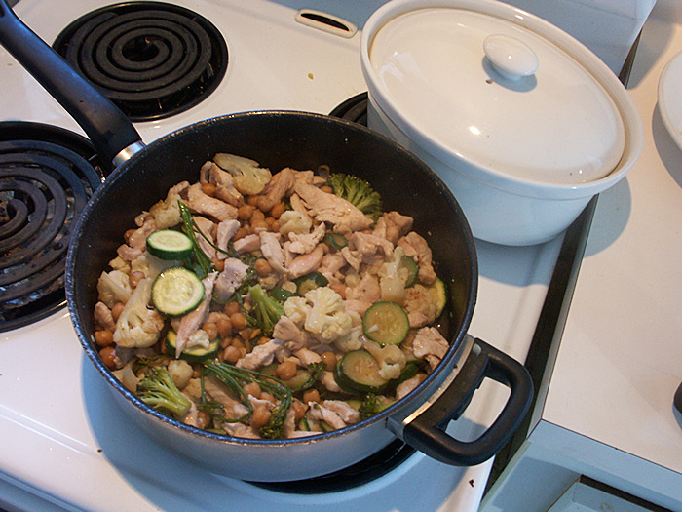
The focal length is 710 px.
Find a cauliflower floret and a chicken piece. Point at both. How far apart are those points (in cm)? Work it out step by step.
Cauliflower floret: pixel (138, 319), depth ≈ 49.5 cm
Chicken piece: pixel (195, 316), depth ≈ 49.6 cm
Offset in the image plane ≈ 3.9 cm
Depth offset = 49.6 - 49.5 = 0.1 cm
Distance = sqrt(offset in the image plane^2 + depth offset^2) = sqrt(3.9^2 + 0.1^2) = 3.9 cm
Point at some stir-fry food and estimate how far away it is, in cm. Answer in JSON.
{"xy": [270, 302], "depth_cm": 51.8}
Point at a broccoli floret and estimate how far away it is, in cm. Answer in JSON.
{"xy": [265, 309], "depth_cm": 51.6}
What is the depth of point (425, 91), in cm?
52.6
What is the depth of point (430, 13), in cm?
57.3
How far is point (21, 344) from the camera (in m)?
0.509
